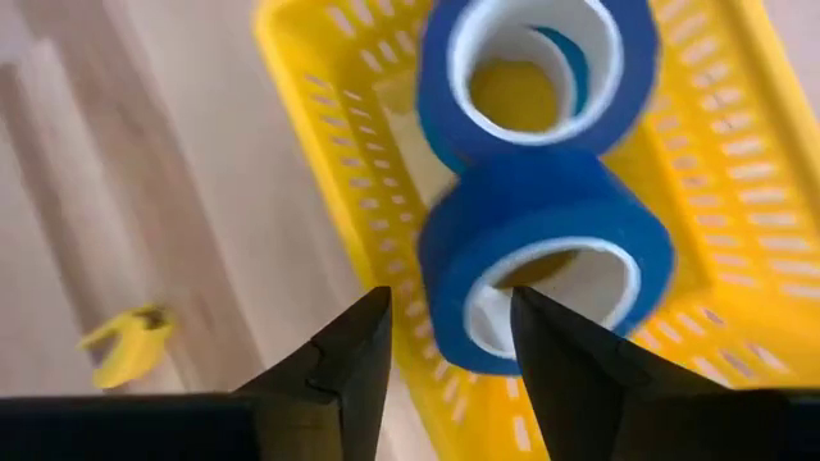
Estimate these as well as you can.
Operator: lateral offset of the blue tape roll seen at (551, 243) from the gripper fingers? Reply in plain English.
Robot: The off-center distance of the blue tape roll seen at (551, 243) from the gripper centerline is 20 millimetres right.
